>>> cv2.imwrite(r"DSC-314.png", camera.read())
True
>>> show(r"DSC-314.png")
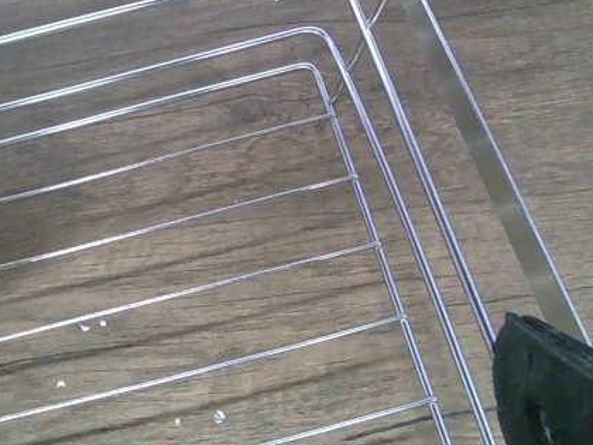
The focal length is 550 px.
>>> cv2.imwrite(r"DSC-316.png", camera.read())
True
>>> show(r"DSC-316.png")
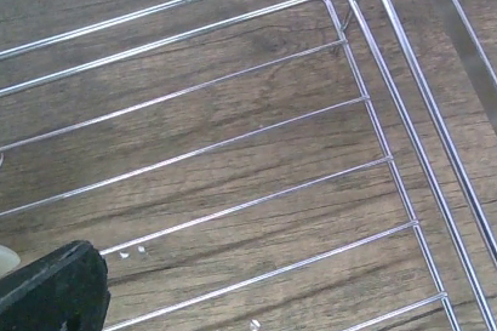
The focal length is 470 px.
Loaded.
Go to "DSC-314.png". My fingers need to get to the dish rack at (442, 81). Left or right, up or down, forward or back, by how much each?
Expressed in the hand's own frame, the displacement to the dish rack at (442, 81) is 2 in to the right, 1 in up and 3 in forward.
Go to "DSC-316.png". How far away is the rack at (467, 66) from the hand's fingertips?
The Euclidean distance from the gripper fingertips to the rack at (467, 66) is 3 in.
